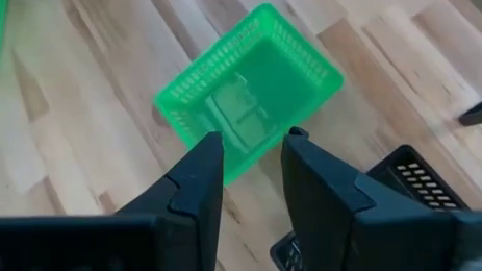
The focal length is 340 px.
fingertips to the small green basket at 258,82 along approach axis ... 26.5 centimeters
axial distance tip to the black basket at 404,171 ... 17.9 centimeters
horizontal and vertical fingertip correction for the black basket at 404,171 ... right 16.5 centimeters, then down 13.2 centimeters
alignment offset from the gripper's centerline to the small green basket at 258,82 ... right 3.2 centimeters, then down 7.3 centimeters
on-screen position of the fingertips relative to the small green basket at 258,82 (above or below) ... below
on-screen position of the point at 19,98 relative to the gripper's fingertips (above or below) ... above
